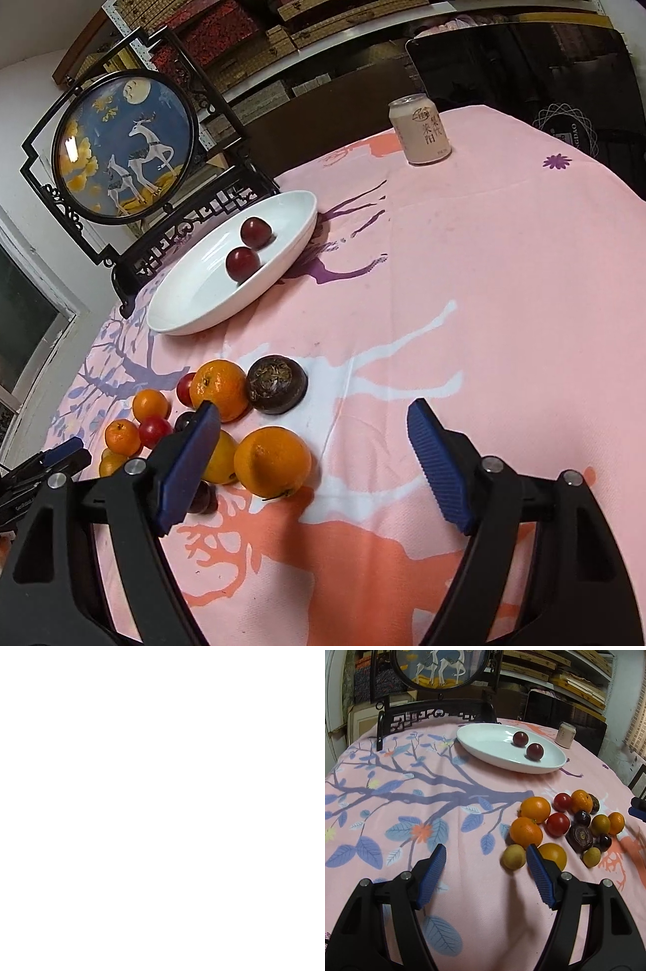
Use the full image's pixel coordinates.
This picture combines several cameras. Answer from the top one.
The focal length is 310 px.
Query: What's the distance to the large orange at (x=273, y=462) from the camera position? A rough figure will do.
Result: 0.14m.
Query: What's the depth of the pale drink can at (x=419, y=130) in this frame? A rough figure will do.
Result: 0.31m.
Query: Please report how much more distance separates the camera from the surface at (x=365, y=301) than from the surface at (x=443, y=482). A rough figure will do.
Result: 0.15m.
Query: Compute the norm of the vector from the pale drink can at (x=419, y=130) to the surface at (x=549, y=417). A rough figure will do.
Result: 0.35m.
Query: If you measured straight from the brown passion fruit at (x=277, y=384) to the large orange at (x=273, y=462) with a ruler, what would you get? A rough figure will do.
Result: 0.06m.
